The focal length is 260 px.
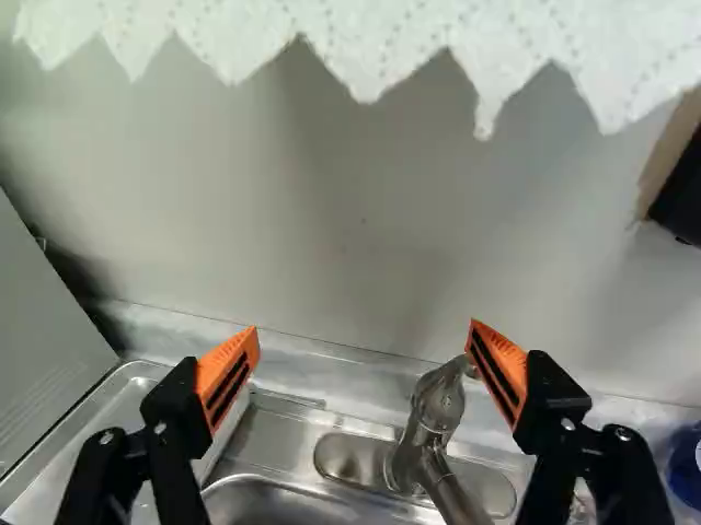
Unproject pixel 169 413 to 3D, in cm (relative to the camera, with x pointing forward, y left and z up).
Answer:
(10.4, 7.6, -5.6)

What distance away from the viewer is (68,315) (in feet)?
1.116

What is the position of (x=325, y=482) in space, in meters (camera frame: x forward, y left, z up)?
(0.333, 0.044, -0.269)

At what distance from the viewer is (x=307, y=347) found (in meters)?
0.394

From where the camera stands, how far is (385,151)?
0.237 meters

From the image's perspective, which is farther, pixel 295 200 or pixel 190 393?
pixel 295 200

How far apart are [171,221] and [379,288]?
27.7cm

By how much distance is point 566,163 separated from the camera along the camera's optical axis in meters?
0.215

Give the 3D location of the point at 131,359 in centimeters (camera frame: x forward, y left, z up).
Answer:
(44.1, 38.9, -14.7)

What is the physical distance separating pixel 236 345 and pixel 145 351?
43.9 centimetres

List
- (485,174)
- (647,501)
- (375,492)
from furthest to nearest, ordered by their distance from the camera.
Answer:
(375,492)
(485,174)
(647,501)

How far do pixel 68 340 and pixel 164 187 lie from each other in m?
0.256

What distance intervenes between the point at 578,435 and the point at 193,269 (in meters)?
0.425

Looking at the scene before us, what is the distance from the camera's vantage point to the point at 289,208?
287 mm

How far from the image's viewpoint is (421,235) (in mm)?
276

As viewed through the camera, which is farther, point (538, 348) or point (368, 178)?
point (538, 348)

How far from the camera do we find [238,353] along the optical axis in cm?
15.1

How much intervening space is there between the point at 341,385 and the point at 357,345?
0.074 meters

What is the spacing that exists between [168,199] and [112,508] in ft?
1.047

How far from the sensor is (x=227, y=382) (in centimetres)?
14.0

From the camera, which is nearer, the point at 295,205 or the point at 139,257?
the point at 295,205

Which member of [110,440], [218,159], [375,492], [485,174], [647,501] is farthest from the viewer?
[375,492]

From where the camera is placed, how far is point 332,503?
32.5cm
